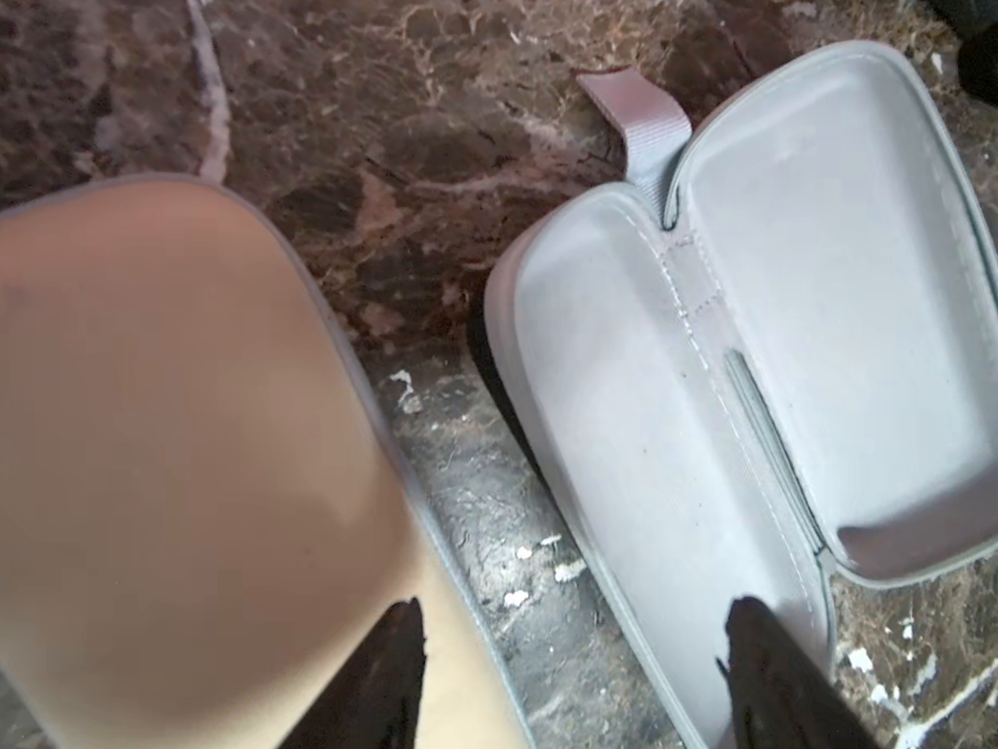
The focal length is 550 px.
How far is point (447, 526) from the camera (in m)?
0.16
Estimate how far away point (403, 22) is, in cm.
15.0
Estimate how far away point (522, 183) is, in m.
0.16
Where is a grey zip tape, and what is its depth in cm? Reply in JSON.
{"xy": [643, 112], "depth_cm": 16.2}
